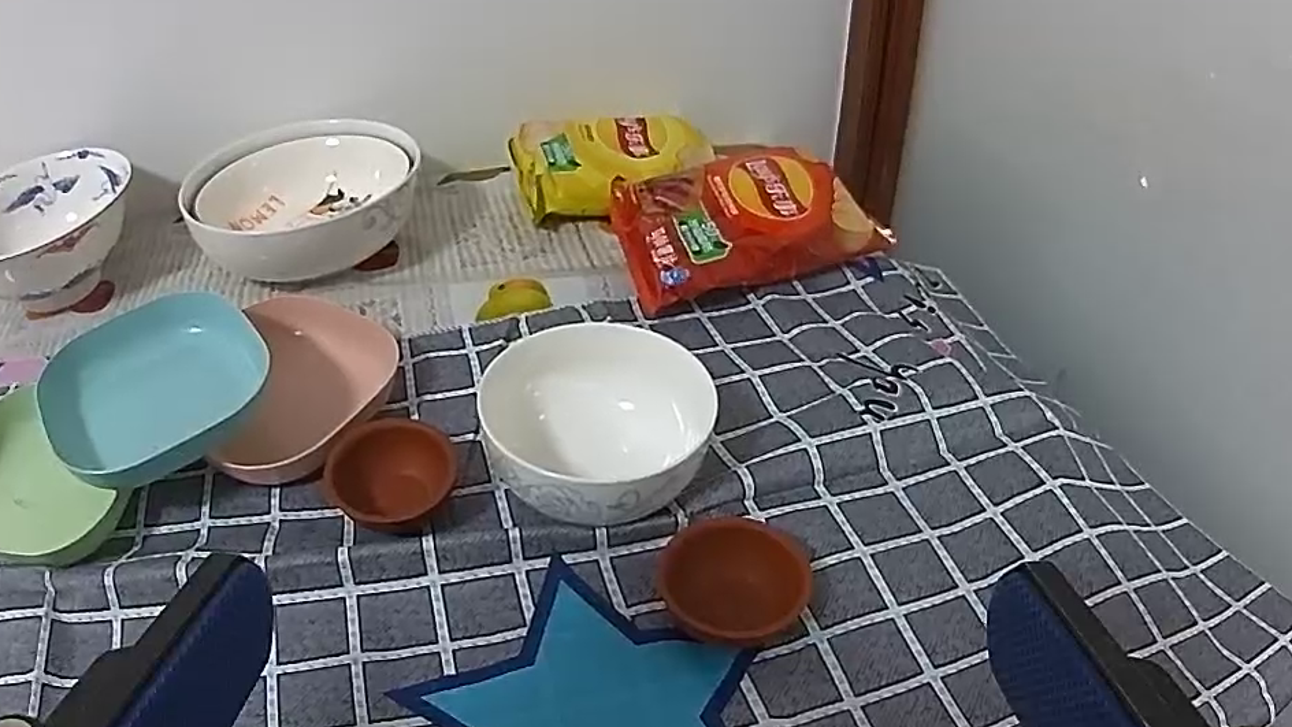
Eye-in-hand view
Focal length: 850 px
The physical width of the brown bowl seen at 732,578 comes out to 7.2 centimeters.
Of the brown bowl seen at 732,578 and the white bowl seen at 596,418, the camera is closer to the brown bowl.
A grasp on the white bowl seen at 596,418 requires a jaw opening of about 11.9 centimeters.
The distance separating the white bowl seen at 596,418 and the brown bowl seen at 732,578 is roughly 12.4 centimeters.
